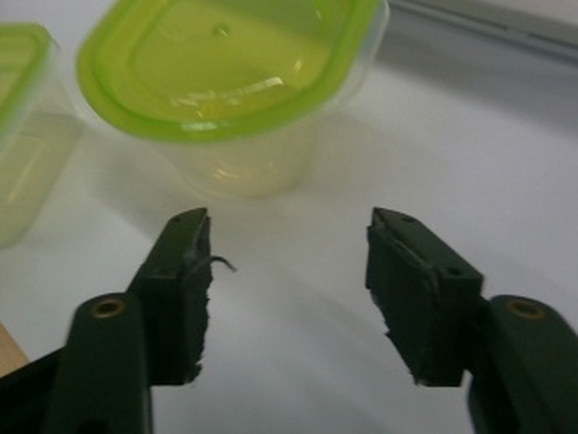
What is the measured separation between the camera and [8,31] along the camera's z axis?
17.4cm

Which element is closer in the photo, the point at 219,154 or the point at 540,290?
the point at 540,290

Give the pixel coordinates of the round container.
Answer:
(230, 76)

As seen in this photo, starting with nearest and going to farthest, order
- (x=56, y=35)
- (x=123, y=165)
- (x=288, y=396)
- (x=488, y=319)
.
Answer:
(x=488, y=319) < (x=288, y=396) < (x=123, y=165) < (x=56, y=35)

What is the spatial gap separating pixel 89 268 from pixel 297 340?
9.9 cm

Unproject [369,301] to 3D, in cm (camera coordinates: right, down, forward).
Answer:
(3.0, 3.1, 15.0)

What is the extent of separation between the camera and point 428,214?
0.534ft

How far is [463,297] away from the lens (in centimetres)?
7.1

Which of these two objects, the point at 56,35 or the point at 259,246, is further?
the point at 56,35

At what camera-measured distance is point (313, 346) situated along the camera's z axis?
14.4cm

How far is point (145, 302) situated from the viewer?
0.07 meters

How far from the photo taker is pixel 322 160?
18.1cm

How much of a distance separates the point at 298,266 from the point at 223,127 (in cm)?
6.7

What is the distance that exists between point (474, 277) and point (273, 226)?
105 millimetres

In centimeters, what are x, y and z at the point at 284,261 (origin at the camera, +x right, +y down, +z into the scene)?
(-0.2, 1.8, 16.1)

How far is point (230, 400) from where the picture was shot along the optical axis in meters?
0.14

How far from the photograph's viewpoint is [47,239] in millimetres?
181

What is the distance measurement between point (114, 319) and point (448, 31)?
21.2 centimetres
